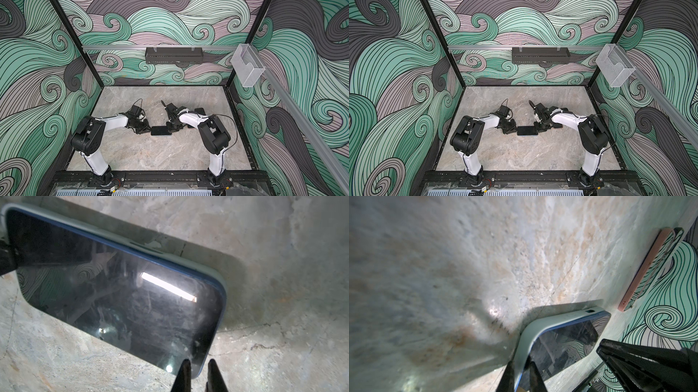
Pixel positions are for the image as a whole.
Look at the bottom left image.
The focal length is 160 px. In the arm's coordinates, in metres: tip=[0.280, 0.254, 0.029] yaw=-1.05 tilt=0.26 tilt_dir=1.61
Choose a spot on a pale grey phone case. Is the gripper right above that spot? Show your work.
Pale grey phone case: pixel (111, 237)
Spot straight below the gripper: (198, 359)
Offset right in the image ≈ -0.053 m
Offset up in the image ≈ 0.068 m
Image right, in the arm's axes = (cos(yaw), sin(yaw)) = (cos(-1.05), sin(-1.05)) = (0.498, -0.867)
Image up, in the arm's axes = (-sin(yaw), cos(yaw)) = (0.867, 0.498)
Move = offset right × image right + offset up × image up = -0.053 × (0.498, -0.867) + 0.068 × (0.867, 0.498) = (0.033, 0.080) m
Goal = tip + move = (0.280, 0.254) + (0.033, 0.080) = (0.313, 0.334) m
Length of the move = √(0.033² + 0.080²) = 0.087 m
Lined up (within 0.02 m)? 0.087 ≥ 0.02, so no
